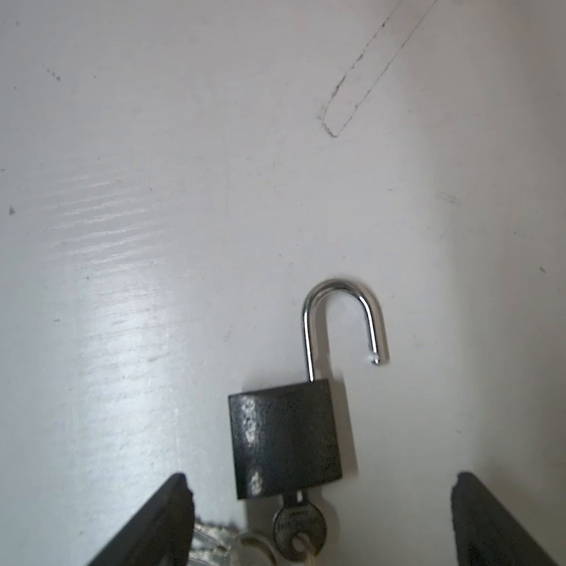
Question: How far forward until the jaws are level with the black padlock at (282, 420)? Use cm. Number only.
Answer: 2.0

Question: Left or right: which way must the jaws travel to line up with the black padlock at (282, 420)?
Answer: left

